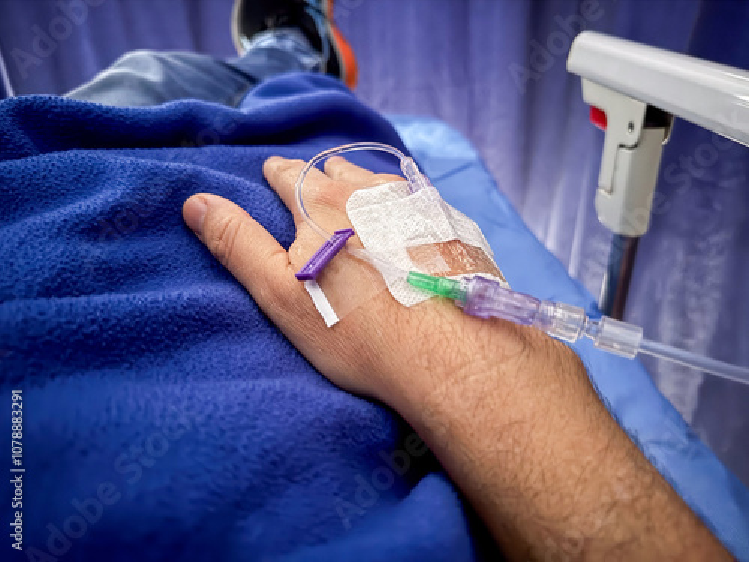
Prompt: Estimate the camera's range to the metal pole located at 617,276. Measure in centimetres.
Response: I'd estimate 56 centimetres.

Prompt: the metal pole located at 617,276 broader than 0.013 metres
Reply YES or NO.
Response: YES

